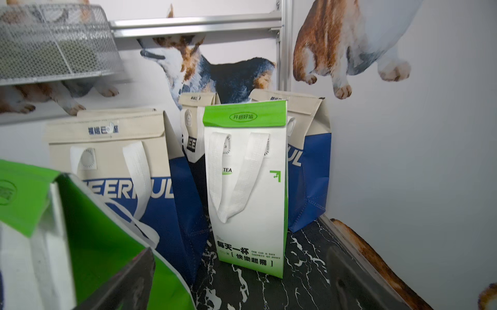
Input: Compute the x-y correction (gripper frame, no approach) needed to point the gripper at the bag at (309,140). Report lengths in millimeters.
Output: 123 millimeters to the right; 28 millimeters down
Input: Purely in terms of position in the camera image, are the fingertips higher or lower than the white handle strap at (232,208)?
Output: lower
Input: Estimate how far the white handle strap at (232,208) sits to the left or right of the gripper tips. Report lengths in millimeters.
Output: 16 millimeters to the left
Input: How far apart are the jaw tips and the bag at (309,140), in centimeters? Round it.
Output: around 27 centimeters
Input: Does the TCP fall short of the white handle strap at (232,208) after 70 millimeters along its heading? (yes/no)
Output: yes
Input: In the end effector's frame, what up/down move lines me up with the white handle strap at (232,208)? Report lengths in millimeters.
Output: 90 millimeters down
